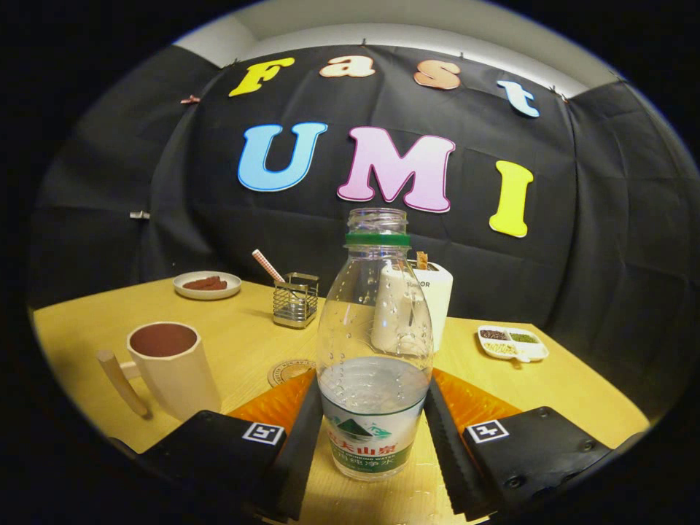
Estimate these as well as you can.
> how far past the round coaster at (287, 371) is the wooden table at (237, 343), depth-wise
6.9 cm
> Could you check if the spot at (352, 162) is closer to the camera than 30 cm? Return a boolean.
false
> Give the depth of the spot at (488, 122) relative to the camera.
59.5 cm
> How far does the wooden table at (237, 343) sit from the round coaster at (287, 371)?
12.4 cm
